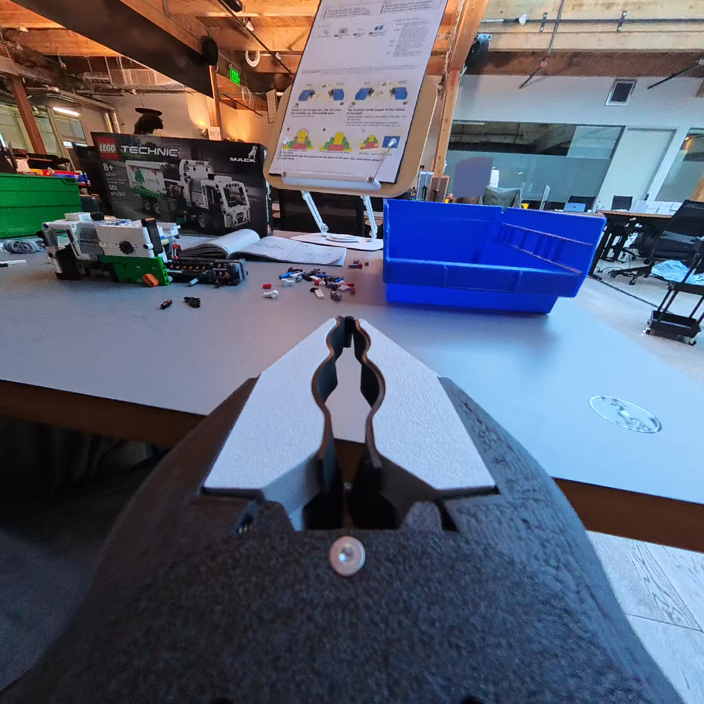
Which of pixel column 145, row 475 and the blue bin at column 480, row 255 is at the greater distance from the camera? the blue bin at column 480, row 255
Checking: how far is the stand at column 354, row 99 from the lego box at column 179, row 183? 0.419 m
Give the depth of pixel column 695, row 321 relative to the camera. 2.184 m
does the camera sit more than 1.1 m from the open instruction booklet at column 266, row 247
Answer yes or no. no
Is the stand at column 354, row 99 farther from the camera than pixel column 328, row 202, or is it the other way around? pixel column 328, row 202
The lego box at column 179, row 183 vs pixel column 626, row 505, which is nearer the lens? pixel column 626, row 505
